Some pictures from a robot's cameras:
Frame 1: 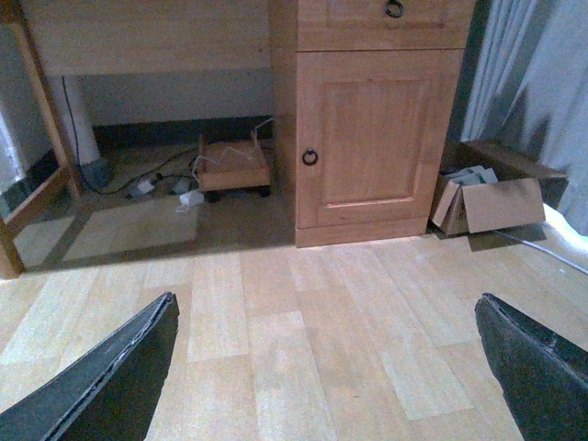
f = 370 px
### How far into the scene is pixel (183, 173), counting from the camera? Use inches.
Somewhere near 60.9 inches.

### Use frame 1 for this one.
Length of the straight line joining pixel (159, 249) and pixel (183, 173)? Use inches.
I'd say 21.9 inches.

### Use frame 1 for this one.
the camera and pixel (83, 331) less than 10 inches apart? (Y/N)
N

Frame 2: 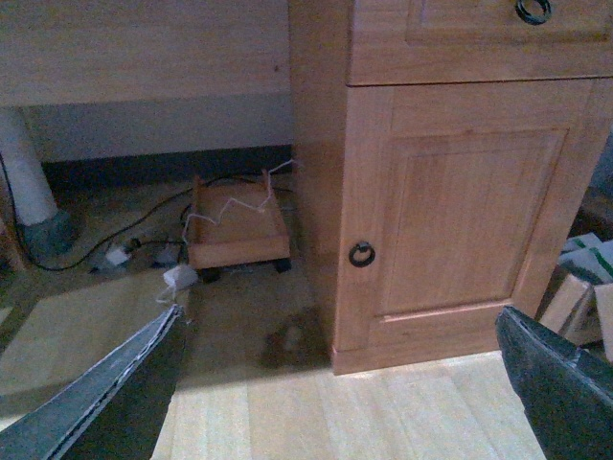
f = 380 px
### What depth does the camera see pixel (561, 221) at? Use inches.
24.4 inches.

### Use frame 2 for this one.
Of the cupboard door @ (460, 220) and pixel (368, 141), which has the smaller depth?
It's pixel (368, 141).

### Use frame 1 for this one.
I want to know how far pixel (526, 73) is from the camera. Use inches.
Somewhere near 44.1 inches.

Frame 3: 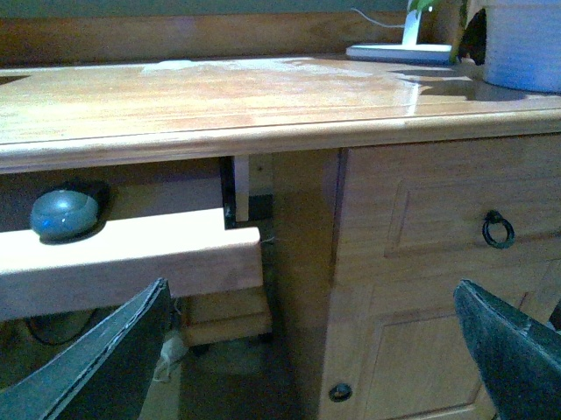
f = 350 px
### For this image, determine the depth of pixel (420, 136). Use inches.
Pixel (420, 136) sits about 12.9 inches away.

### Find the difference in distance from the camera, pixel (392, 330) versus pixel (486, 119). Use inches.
It's 7.1 inches deeper.

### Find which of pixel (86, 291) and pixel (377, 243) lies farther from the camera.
Probably pixel (377, 243).

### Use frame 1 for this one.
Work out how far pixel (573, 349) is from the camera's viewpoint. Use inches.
3.0 inches from the camera.

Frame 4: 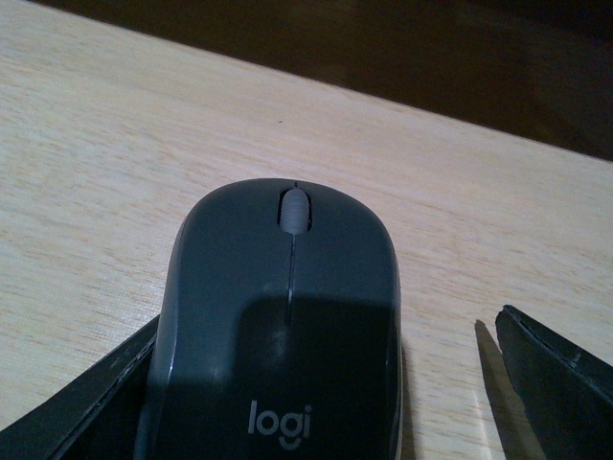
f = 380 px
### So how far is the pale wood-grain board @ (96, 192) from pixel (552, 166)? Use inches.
I'd say 6.4 inches.

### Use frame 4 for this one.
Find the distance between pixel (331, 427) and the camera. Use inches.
2.6 inches, roughly.

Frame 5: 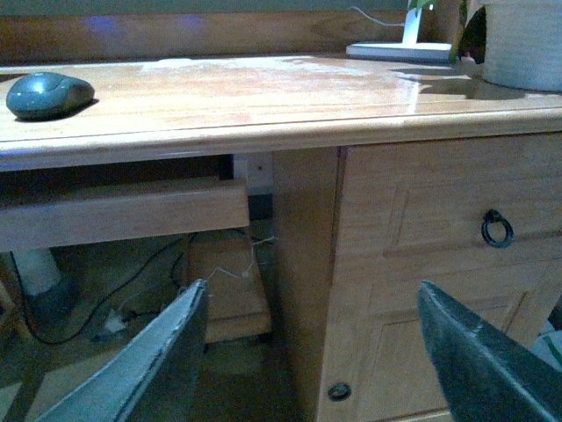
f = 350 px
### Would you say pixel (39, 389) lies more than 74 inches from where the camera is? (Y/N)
N

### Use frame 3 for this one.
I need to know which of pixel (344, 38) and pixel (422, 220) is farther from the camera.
Pixel (344, 38) lies farther out.

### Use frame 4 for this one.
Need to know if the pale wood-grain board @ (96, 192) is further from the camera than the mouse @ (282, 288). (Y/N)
Y

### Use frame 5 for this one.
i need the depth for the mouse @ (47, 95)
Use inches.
It's 12.3 inches away.

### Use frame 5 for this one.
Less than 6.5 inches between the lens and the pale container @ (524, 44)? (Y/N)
N

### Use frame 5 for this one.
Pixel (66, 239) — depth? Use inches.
It's 12.5 inches away.

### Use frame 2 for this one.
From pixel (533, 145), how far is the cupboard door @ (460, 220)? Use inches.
Close to 5.7 inches.

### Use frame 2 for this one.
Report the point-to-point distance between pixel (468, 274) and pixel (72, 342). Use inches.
32.1 inches or so.

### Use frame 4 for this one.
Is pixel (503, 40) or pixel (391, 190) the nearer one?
Pixel (391, 190) is nearer.

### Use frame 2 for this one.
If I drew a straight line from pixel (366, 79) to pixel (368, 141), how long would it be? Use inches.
Roughly 3.1 inches in a straight line.

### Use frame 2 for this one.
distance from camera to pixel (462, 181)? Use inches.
Roughly 21.6 inches.

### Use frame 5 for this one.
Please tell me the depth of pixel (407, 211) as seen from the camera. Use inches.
Depth: 15.3 inches.

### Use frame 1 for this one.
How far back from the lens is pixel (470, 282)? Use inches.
That's 36.7 inches.

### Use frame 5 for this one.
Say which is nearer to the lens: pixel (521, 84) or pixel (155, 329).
Pixel (155, 329) is nearer the lens.

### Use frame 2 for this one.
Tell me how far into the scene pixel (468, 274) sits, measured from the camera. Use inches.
It's about 25.0 inches away.

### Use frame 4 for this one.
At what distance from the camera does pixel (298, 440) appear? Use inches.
I'd estimate 2.6 inches.

